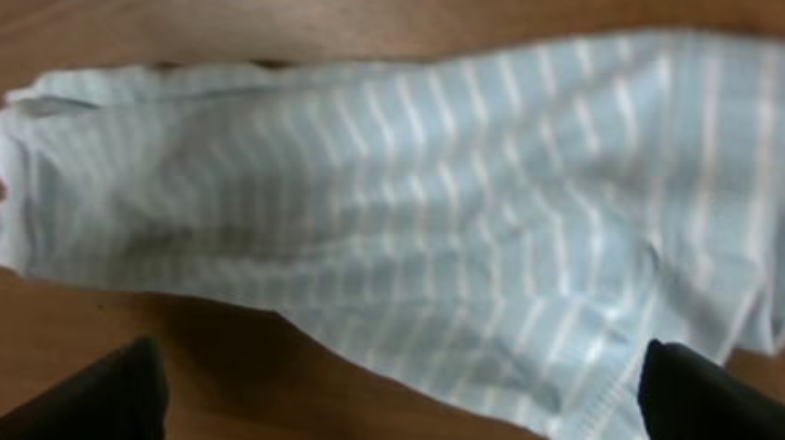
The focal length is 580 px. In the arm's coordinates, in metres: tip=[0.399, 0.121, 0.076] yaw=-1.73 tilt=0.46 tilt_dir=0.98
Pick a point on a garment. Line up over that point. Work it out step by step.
Garment: at (500, 214)
Spot straight below the gripper: (525, 223)
Gap right in the image ≈ -0.007 m
Gap up in the image ≈ 0.002 m
Image right, in the arm's axes = (cos(yaw), sin(yaw)) = (cos(-1.73), sin(-1.73)) = (-0.159, -0.987)
Image up, in the arm's axes = (-sin(yaw), cos(yaw)) = (0.987, -0.159)
Move = gap right × image right + gap up × image up = -0.007 × (-0.159, -0.987) + 0.002 × (0.987, -0.159) = (0.003, 0.007) m
Target = tip + move = (0.399, 0.121) + (0.003, 0.007) = (0.402, 0.128) m
Distance to move = √(0.003² + 0.007²) = 0.008 m
Lined up already (within 0.02 m)? 0.008 < 0.02, so yes
